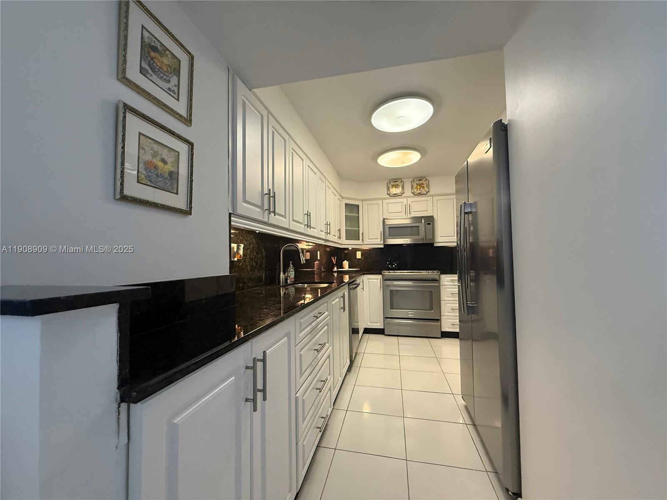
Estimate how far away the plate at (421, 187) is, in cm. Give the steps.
Endpoints: (410, 186), (429, 186)
Physical size: about 29.2 cm
Apparent size = 429 - 410 = 19 px
Focal length: about 270 px
Distance = focal length * physical size / apparent size = 270 * 29.2 / 19 = 414.9 cm
